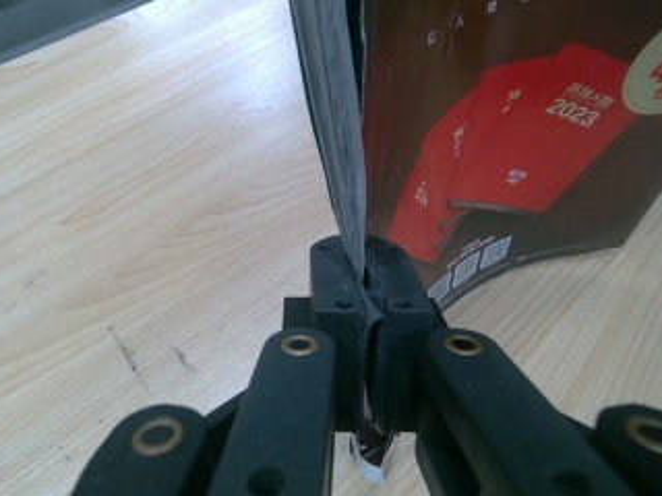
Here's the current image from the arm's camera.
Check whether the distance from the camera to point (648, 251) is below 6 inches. No
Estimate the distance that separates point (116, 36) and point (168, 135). 5.3 inches
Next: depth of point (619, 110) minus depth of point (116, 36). -7.4 inches
